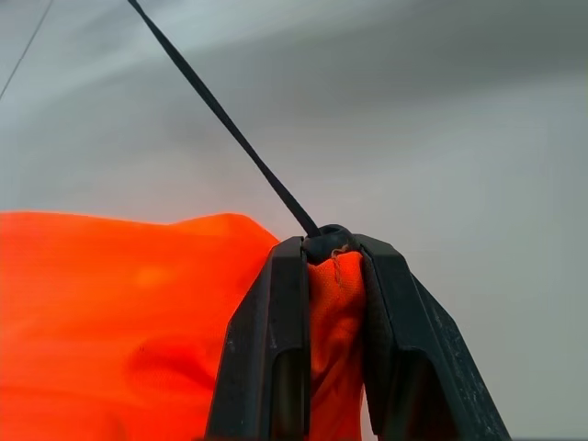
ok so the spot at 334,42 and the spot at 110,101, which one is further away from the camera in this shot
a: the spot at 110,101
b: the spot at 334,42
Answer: a
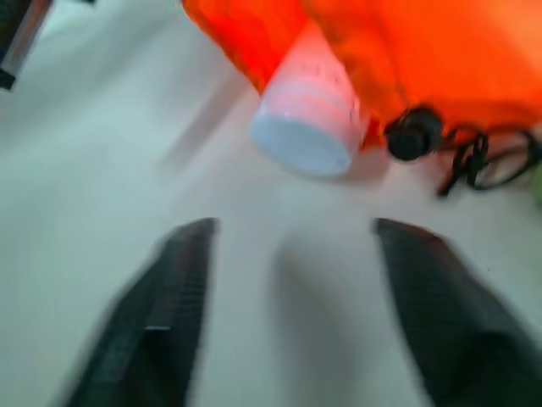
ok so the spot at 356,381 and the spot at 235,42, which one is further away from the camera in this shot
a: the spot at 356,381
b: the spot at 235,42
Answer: b
